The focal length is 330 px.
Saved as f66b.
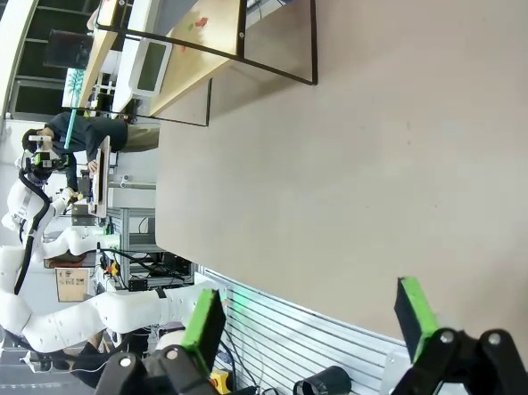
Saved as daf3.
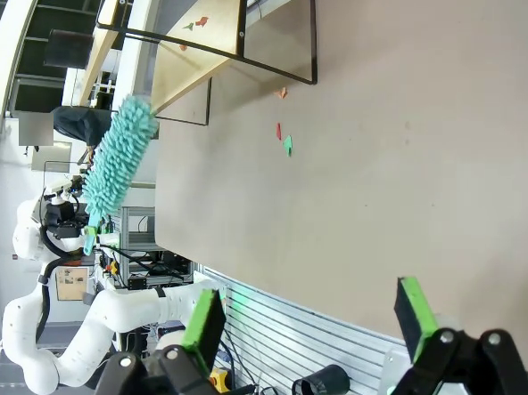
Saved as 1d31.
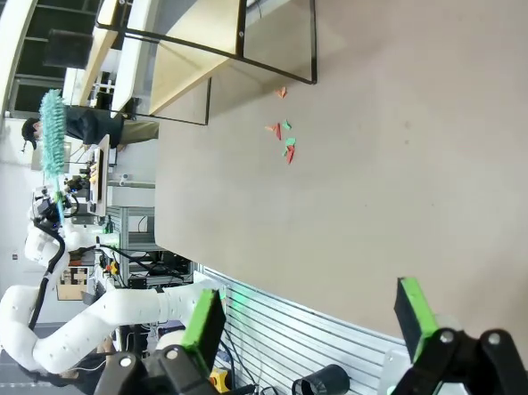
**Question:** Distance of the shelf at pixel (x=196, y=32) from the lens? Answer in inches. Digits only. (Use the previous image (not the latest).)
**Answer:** 21.9

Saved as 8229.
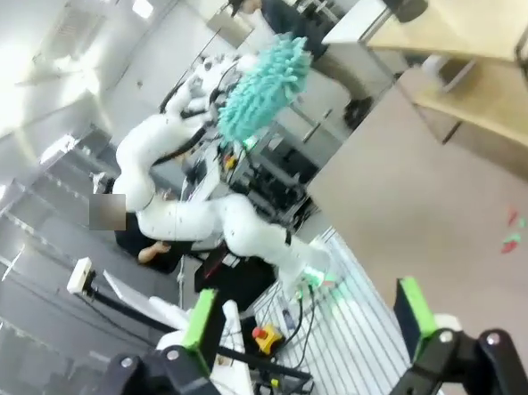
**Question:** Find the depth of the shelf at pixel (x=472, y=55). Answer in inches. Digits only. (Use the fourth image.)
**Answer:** 12.8

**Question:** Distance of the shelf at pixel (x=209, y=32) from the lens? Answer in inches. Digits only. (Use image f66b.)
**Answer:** 20.0

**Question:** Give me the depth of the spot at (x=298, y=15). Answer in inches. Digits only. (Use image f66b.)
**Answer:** 22.3

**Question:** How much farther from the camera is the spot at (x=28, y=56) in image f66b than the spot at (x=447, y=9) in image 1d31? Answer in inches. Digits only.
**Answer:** 148.2

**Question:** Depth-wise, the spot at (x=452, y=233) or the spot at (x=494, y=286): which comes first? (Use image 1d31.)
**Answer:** spot at (x=494, y=286)

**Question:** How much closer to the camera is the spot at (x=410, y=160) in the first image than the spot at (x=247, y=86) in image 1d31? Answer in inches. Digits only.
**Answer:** 12.8

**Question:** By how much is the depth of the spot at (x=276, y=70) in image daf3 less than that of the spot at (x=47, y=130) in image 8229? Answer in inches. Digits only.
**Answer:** 102.6

